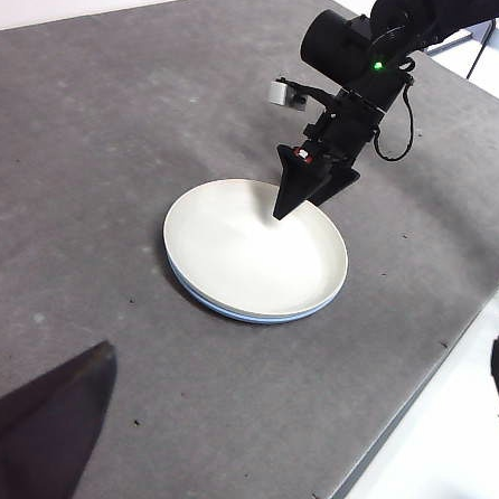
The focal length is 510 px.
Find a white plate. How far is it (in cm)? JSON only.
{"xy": [259, 266], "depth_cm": 55.7}
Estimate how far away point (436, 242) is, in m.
0.68
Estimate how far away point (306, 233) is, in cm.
60.7
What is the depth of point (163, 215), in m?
0.59
